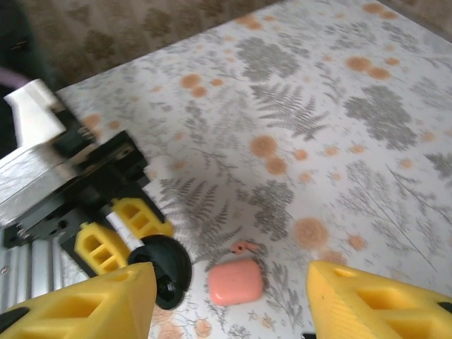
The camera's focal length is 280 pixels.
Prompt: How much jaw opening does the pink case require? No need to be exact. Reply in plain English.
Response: Roughly 58 mm.

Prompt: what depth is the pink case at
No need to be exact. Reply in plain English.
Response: Somewhere near 298 mm.

